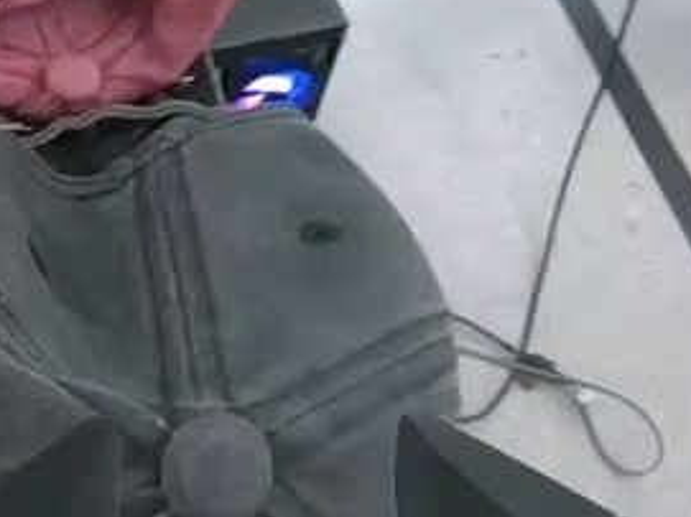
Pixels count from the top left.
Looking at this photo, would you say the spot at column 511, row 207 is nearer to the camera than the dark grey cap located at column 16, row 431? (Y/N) N
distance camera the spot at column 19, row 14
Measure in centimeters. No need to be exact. 23
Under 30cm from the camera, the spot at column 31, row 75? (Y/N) Y
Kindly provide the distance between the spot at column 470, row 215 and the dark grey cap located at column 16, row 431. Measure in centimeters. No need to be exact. 141
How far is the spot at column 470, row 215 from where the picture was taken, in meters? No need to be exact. 1.50
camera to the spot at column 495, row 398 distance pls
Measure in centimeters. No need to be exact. 135
